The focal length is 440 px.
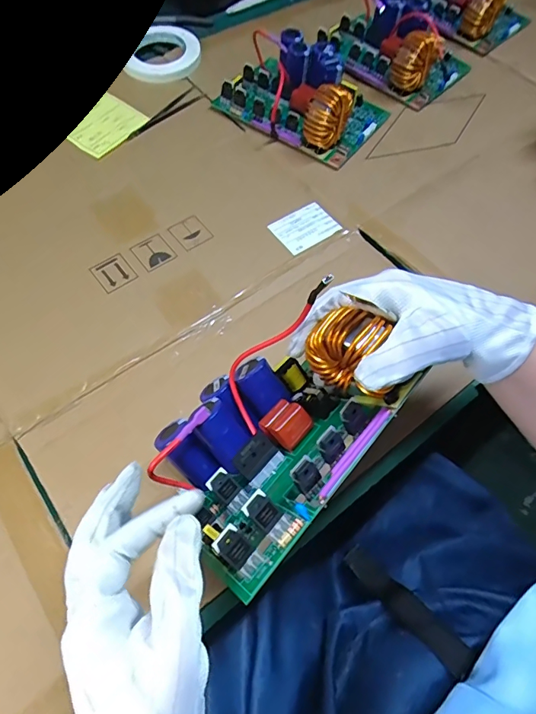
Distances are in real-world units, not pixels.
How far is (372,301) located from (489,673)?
24.5 cm

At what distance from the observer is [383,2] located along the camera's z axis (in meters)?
0.609

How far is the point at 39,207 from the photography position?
0.494 m

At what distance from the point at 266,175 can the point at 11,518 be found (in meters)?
0.436

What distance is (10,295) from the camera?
1.440 feet

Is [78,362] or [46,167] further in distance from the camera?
[46,167]

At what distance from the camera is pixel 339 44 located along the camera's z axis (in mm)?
629

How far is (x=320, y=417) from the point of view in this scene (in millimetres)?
321

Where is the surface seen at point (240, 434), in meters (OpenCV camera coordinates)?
(-0.020, 0.057, 0.327)

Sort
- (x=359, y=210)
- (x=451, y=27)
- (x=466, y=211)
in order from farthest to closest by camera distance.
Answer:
(x=451, y=27), (x=466, y=211), (x=359, y=210)

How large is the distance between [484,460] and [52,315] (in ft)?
3.214

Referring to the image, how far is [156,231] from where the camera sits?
0.480m

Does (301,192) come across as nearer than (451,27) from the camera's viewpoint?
Yes

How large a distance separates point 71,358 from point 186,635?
282mm

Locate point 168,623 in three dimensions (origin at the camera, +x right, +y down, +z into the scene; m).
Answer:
(-0.046, 0.124, 0.208)

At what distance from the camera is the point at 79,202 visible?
1.634 feet

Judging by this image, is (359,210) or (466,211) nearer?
(359,210)

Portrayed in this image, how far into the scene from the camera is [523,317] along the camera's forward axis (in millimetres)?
296

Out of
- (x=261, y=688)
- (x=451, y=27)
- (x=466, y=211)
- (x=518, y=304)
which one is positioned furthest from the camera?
(x=451, y=27)

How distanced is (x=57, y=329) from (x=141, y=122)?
0.985 feet

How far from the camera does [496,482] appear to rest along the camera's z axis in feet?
3.422

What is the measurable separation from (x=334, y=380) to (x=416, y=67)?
0.479 meters

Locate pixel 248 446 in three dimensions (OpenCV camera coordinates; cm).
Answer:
(-1.3, 6.1, 30.3)
